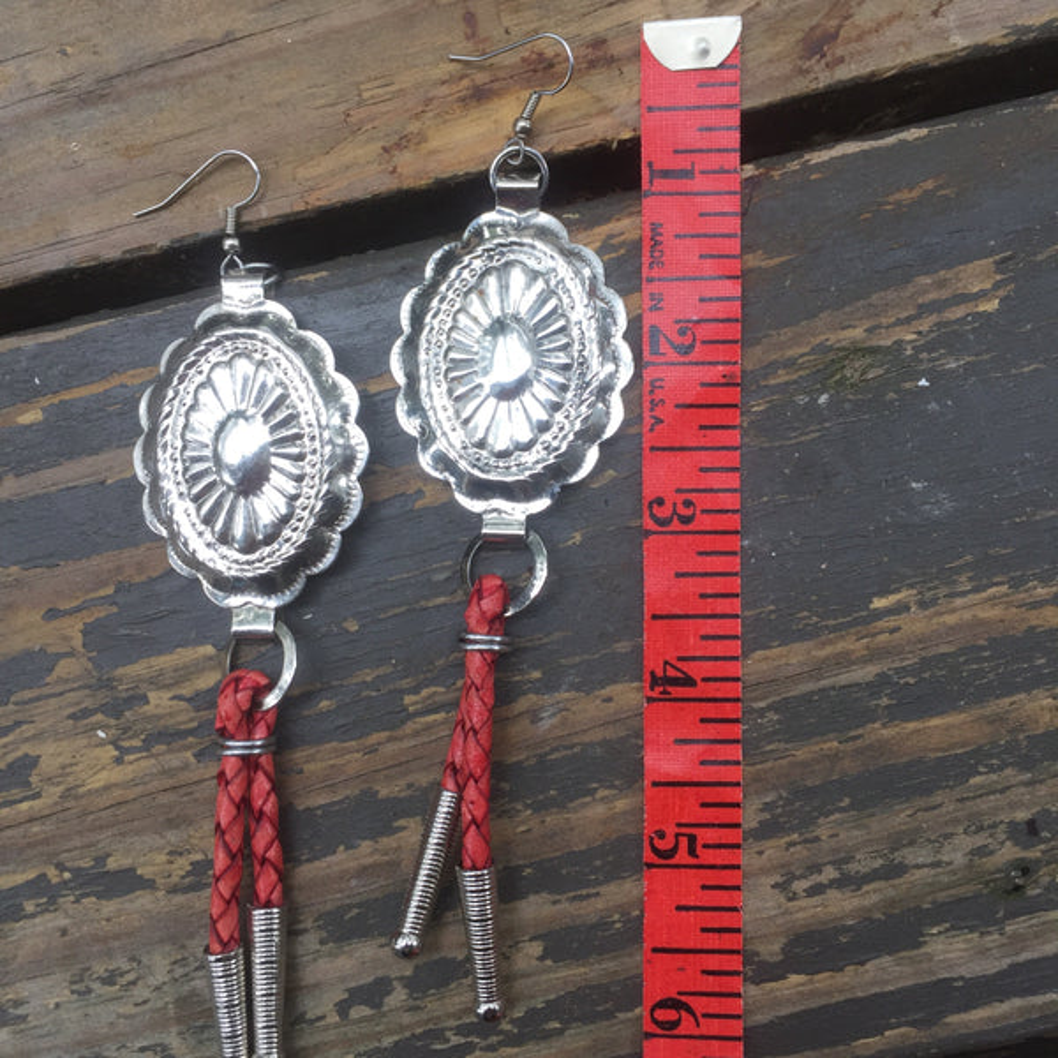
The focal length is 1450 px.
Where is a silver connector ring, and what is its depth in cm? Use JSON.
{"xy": [533, 573], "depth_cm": 21.9}
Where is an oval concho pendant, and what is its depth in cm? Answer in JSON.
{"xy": [249, 452], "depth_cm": 22.2}
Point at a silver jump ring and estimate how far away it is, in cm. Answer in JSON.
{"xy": [284, 670], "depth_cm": 21.8}
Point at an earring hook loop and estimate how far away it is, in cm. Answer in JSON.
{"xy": [200, 175], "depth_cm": 22.7}
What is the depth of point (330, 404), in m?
0.22
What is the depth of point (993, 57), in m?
0.22
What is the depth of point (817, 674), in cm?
21.4
